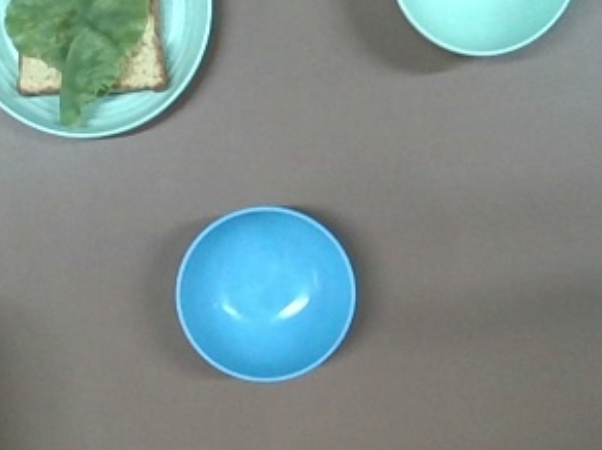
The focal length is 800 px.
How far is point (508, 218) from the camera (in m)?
0.64
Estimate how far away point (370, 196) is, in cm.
64.6
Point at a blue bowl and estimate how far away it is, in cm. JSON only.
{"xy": [268, 284], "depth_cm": 64.4}
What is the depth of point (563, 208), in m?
0.64
